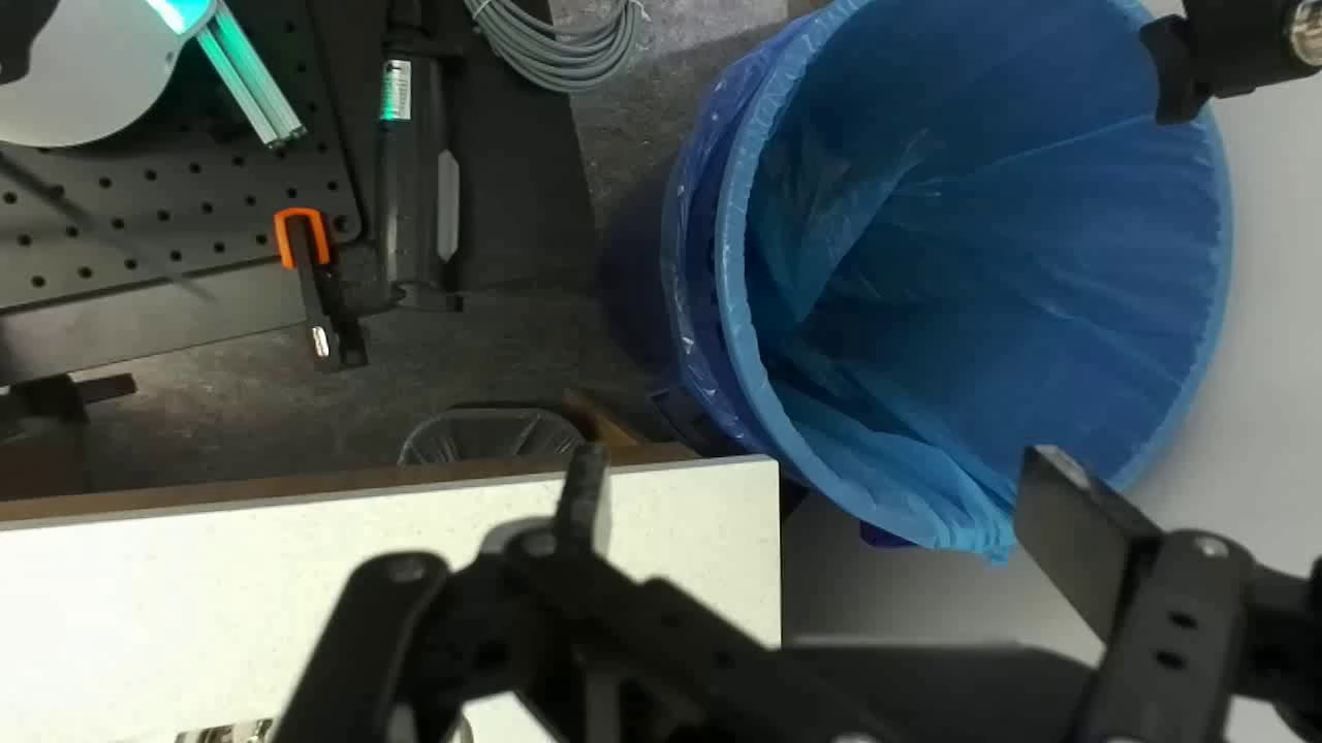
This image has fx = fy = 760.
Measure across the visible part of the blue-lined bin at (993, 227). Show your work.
Physical span ≈ 56.6 cm
Edges: (663, 281), (1228, 281)
Apparent span = 1228 - 663 = 565 px
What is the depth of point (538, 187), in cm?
54.4
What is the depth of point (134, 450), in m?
1.345
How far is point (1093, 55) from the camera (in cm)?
77.8
